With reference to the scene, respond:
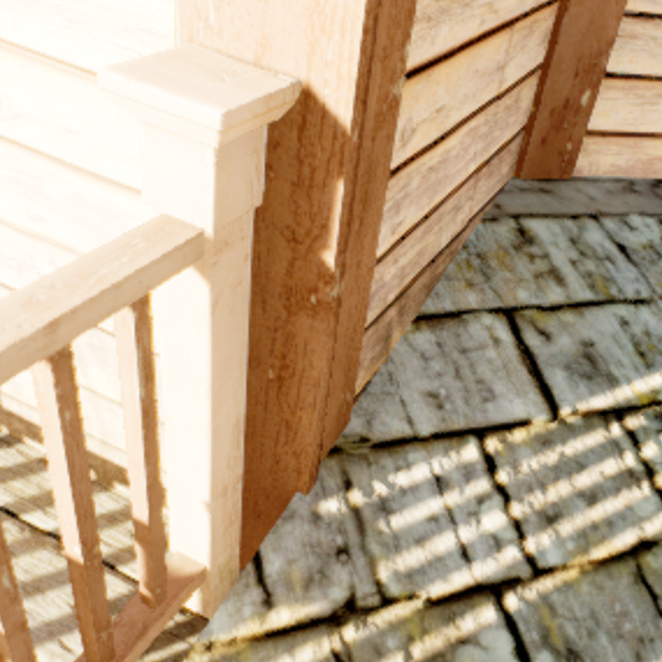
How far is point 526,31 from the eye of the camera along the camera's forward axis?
167 centimetres

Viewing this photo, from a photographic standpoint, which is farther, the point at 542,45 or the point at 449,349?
the point at 542,45

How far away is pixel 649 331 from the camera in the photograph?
182cm

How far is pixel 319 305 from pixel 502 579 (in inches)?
24.9

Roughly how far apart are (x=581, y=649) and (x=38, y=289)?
1069 millimetres

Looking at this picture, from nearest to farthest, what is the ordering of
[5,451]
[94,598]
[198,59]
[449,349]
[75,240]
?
[198,59] < [94,598] < [75,240] < [449,349] < [5,451]

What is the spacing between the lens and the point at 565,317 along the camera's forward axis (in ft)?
5.89

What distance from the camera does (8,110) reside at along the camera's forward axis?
4.33 feet

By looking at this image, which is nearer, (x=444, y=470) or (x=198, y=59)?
(x=198, y=59)

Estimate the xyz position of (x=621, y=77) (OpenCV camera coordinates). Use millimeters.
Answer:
(812, -700, 2018)

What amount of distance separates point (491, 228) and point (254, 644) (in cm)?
122

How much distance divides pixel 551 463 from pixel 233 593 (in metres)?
0.70

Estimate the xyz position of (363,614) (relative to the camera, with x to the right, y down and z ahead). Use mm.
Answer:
(60, 488, 1252)

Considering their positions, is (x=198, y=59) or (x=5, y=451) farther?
(x=5, y=451)

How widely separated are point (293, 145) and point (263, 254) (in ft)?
0.61

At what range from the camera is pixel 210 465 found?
4.07 feet

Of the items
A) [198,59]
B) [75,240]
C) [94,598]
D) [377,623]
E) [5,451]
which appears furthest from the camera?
[5,451]

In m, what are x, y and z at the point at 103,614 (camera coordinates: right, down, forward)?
(-0.34, 0.43, 1.16)

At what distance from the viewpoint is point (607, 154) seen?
2.16 metres

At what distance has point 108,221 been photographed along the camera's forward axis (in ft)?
4.37

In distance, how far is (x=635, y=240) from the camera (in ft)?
6.69

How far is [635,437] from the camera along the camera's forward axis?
1594mm

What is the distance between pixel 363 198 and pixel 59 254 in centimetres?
63
